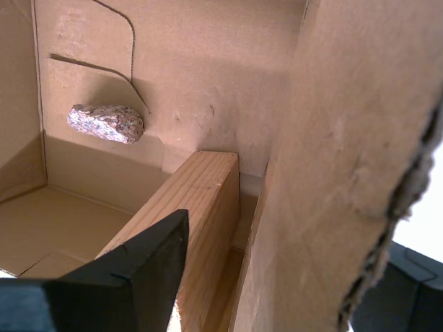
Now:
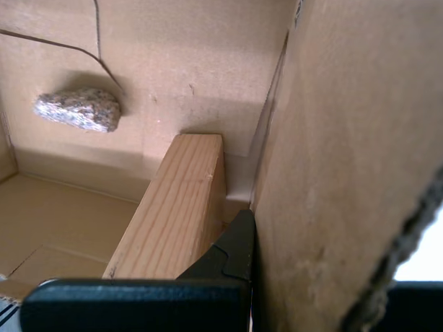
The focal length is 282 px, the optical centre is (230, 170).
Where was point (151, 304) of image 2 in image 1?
on the gripper
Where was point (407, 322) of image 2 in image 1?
on the gripper
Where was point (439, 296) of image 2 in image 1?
on the gripper
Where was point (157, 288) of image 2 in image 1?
on the gripper
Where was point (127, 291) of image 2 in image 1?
on the gripper
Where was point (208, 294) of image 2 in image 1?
on the gripper
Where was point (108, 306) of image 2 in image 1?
on the gripper
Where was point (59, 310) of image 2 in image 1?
on the gripper
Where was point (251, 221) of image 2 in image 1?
on the gripper
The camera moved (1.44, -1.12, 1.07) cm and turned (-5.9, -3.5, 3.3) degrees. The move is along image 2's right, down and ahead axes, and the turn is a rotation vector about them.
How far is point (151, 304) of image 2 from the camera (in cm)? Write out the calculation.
Same point in image 1: it moves with the camera, so can't triangulate
Estimated depth ≈ 3.5 cm
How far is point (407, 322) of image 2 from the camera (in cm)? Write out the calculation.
Same point in image 1: it moves with the camera, so can't triangulate
Estimated depth ≈ 3.6 cm
